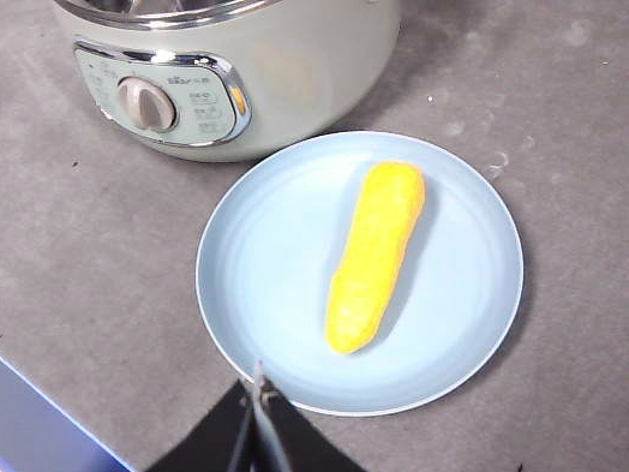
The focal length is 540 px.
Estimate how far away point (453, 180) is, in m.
0.359
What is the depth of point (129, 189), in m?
0.431
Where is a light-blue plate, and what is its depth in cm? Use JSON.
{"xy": [273, 240], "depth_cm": 37.6}
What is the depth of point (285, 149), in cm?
38.5
